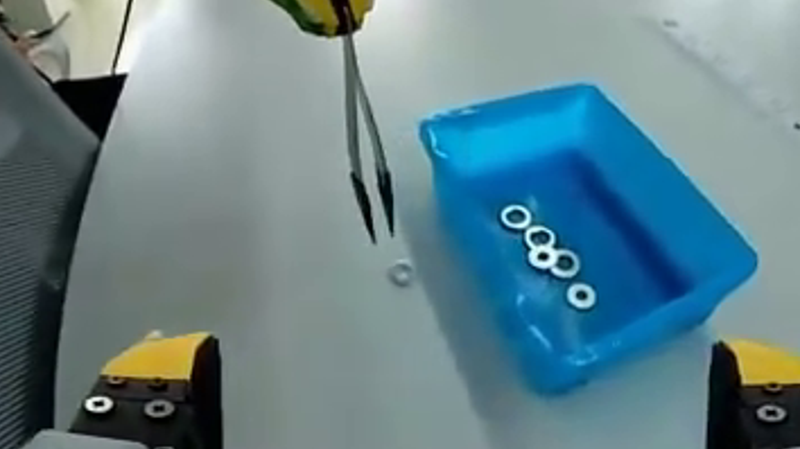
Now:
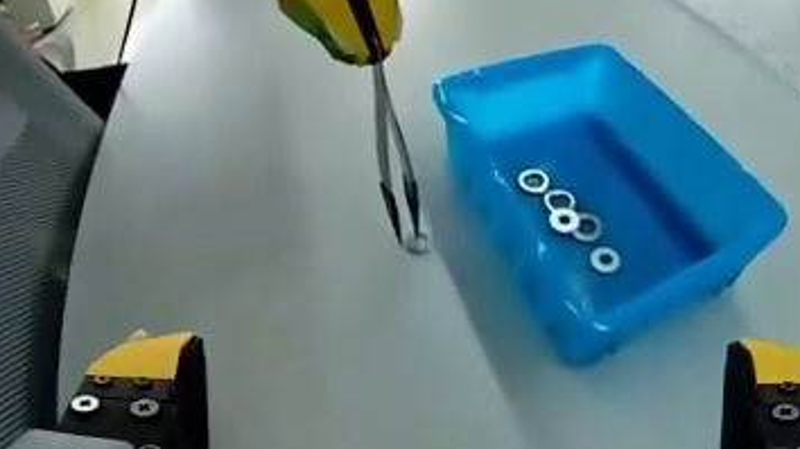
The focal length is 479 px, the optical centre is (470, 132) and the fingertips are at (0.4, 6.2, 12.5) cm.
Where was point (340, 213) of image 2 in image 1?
[326, 234]
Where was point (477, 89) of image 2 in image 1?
[464, 126]
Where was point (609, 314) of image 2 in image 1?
[583, 349]
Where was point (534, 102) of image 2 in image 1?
[519, 140]
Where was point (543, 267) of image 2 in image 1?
[521, 302]
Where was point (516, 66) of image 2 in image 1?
[503, 105]
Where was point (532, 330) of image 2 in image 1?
[508, 361]
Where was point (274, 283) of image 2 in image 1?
[264, 301]
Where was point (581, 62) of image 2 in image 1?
[567, 101]
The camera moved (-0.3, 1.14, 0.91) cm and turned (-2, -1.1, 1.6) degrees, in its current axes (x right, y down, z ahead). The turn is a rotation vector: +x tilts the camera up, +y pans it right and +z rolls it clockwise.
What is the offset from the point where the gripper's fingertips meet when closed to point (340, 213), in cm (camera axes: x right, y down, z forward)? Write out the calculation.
In image 1: (326, 234)
Lens distortion: too large to triangulate
Depth by eye ≈ 26.2 cm
Right of the camera ≈ -7.4 cm
Down from the camera ≈ 4.6 cm
From the fingertips = (right, down, depth) - fingertips = (-7.4, 4.6, 26.2) - (0.4, 6.2, 12.5) = (-7.8, -1.6, 13.7) cm
Is that point where the fingertips would close? no
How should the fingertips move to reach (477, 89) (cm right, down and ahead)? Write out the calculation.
In image 1: (464, 126)
Lens distortion: too large to triangulate
Depth by eye ≈ 27.6 cm
Right of the camera = (x - centre x) × depth / focal length = (477 - 470) × 27.6 / 479 = 0.4 cm
Down from the camera = (y - centre y) × depth / focal length = (89 - 132) × 27.6 / 479 = -2.5 cm
From the fingertips = (right, down, depth) - fingertips = (0.4, -2.5, 27.6) - (0.4, 6.2, 12.5) = (0.0, -8.7, 15.1) cm
Is that point where the fingertips would close? no
